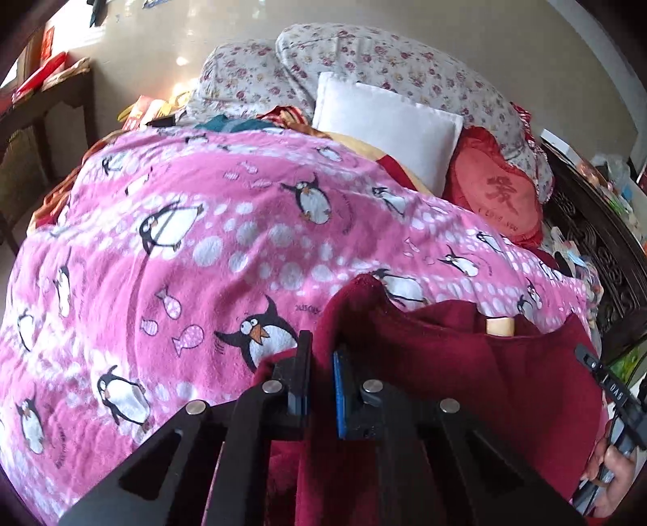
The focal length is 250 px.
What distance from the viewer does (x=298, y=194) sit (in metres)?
0.211

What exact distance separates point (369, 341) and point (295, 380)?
0.063 meters

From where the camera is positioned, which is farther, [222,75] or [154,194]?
[222,75]

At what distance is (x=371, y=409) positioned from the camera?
0.225 ft

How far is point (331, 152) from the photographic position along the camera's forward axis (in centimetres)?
31.8

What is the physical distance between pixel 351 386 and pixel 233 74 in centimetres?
79.6

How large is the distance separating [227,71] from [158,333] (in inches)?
29.61

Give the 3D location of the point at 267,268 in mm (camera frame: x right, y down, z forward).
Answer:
(-37, -3, 166)

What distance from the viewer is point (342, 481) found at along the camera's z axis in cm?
8.1

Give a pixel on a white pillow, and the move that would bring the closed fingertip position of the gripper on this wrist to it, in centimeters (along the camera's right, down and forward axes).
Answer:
(388, 130), offset (15.9, -37.0, 37.3)

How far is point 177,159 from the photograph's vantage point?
0.211 meters

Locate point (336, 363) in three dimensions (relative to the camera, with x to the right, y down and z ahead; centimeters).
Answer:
(0.6, 3.5, 9.0)

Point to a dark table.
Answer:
[45,105]

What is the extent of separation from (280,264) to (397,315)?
0.087 m

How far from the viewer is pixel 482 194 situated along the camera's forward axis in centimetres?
57.2

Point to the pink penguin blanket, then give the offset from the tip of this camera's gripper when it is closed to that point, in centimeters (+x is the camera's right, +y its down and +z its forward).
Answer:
(182, 251), offset (-9.3, -4.9, 1.8)

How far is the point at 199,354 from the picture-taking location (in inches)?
4.82

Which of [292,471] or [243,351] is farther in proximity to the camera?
[243,351]

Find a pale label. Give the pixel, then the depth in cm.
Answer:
[500,326], 17.4 cm

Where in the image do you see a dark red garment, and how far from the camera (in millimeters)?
[465,364], 142 millimeters

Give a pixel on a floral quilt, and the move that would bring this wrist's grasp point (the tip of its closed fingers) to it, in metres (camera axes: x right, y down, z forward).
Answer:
(364,61), offset (0.120, -0.622, 0.369)

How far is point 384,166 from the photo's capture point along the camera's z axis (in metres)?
0.483

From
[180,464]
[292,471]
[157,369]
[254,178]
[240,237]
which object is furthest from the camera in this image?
[254,178]
